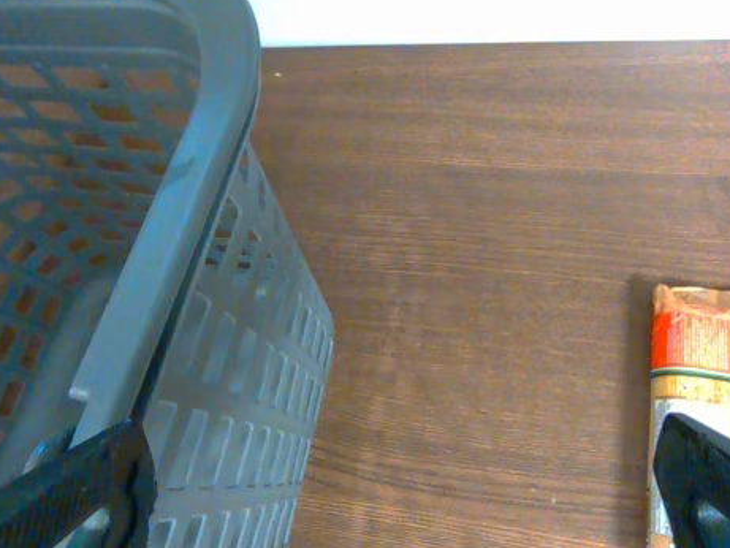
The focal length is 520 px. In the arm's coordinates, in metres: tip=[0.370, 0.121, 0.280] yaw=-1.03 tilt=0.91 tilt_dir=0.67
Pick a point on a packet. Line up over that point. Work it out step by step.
Packet: at (724, 391)
Going straight down, the gripper lands at: (476, 490)
Offset right in the picture ~ 0.160 m
Offset up in the picture ~ 0.054 m
Picture right, in the arm's axes = (cos(yaw), sin(yaw)) = (cos(-1.03), sin(-1.03)) = (0.515, -0.857)
Picture up, in the arm's axes = (-sin(yaw), cos(yaw)) = (0.857, 0.515)
Move = offset right * picture right + offset up * picture up = 0.160 * (0.515, -0.857) + 0.054 * (0.857, 0.515) = (0.129, -0.109) m
New position = tip + move = (0.370, 0.121) + (0.129, -0.109) = (0.499, 0.012) m
Distance to move = sqrt(0.129**2 + (-0.109)**2) = 0.169 m
Lined up before moving (within 0.02 m)? 0.169 >= 0.02, so no
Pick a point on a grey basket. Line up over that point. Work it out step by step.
Grey basket: at (73, 216)
Going straight down, the gripper lands at: (476, 490)
Offset right in the picture ~ -0.290 m
Offset up in the picture ~ 0.188 m
Picture right, in the arm's axes = (cos(yaw), sin(yaw)) = (cos(-1.03), sin(-1.03)) = (0.515, -0.857)
Picture up, in the arm's axes = (-sin(yaw), cos(yaw)) = (0.857, 0.515)
Move = offset right * picture right + offset up * picture up = -0.290 * (0.515, -0.857) + 0.188 * (0.857, 0.515) = (0.012, 0.345) m
New position = tip + move = (0.370, 0.121) + (0.012, 0.345) = (0.382, 0.466) m
Distance to move = sqrt(0.012**2 + 0.345**2) = 0.345 m
Lined up before moving (within 0.02 m)? 0.345 >= 0.02, so no
